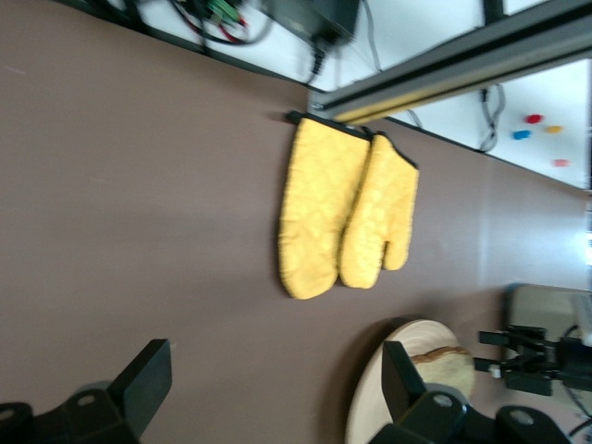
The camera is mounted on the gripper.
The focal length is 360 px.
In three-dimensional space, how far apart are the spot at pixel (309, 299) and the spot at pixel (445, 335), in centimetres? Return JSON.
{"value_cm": 29.3}
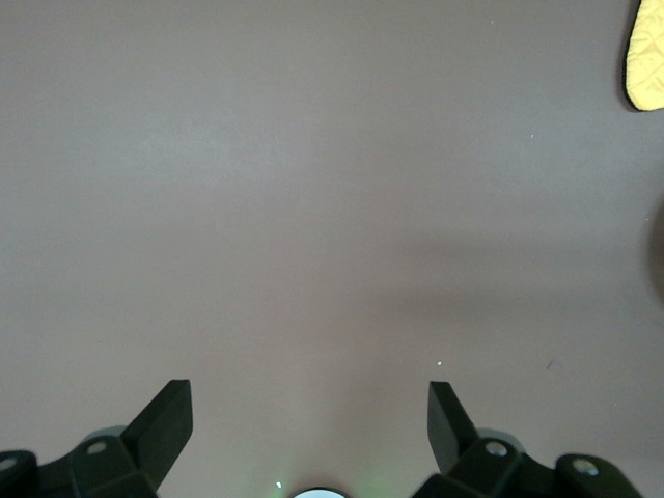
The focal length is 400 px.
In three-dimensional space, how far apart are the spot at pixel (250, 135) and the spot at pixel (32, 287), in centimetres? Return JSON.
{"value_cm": 45.0}
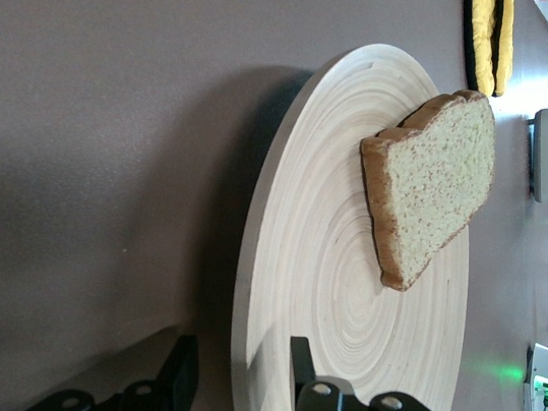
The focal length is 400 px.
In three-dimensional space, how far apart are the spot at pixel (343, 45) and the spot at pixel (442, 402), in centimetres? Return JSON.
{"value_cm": 31.3}
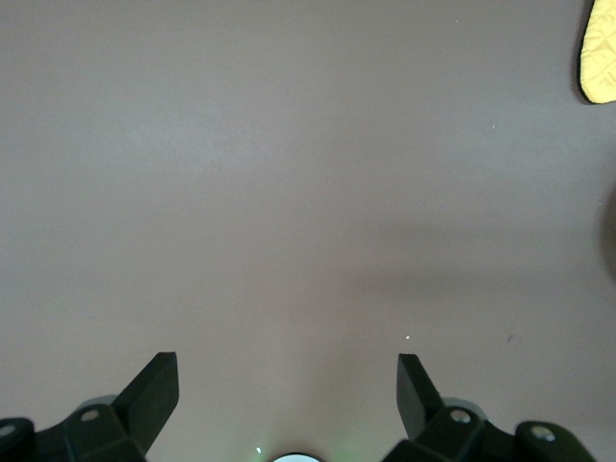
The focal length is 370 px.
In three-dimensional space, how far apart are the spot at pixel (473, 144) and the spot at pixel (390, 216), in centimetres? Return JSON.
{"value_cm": 18.2}
